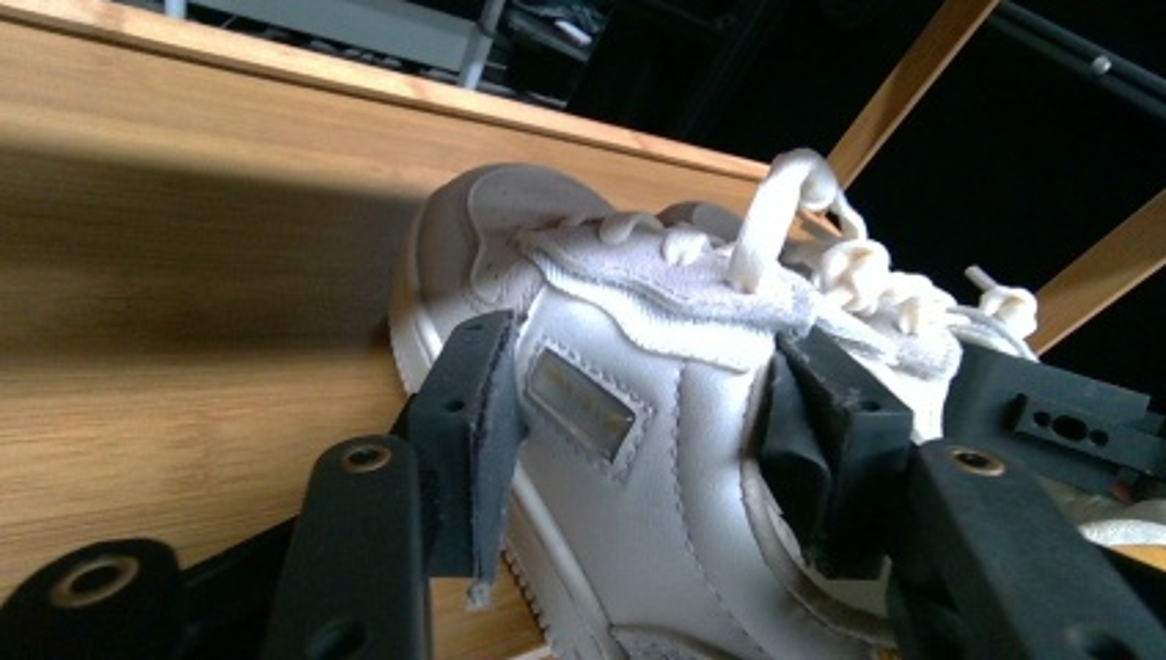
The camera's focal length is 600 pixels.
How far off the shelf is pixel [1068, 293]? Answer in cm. approx. 6.0 cm
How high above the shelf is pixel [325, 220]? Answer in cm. approx. 0.0 cm
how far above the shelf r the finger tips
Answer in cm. approx. 4.5 cm
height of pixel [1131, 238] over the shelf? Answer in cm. approx. 9.0 cm
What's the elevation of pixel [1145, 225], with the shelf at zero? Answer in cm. approx. 9.6 cm
